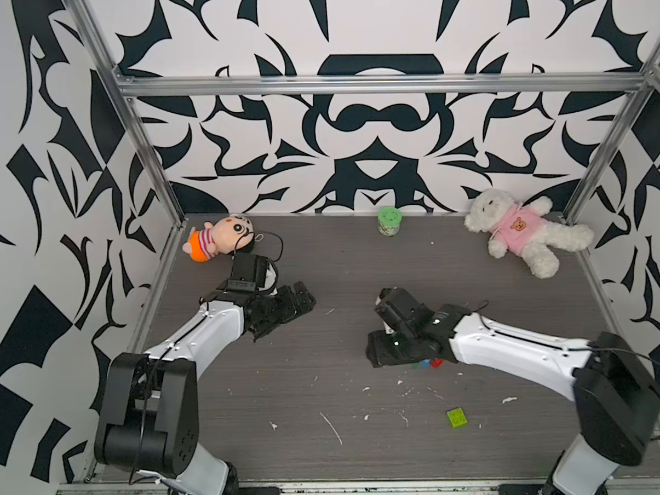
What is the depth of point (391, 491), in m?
0.785
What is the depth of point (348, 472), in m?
0.803
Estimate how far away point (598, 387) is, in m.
0.452
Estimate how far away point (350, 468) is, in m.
0.803
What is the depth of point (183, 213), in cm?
125.7
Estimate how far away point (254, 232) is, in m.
1.118
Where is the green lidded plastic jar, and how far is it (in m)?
(389, 217), 1.155 m
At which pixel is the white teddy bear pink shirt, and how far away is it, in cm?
(521, 230), 108.5 cm
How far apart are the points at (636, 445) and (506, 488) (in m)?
0.388
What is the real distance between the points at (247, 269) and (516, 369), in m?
0.460
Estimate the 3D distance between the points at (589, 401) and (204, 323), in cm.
48.4
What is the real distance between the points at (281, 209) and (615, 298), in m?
0.956
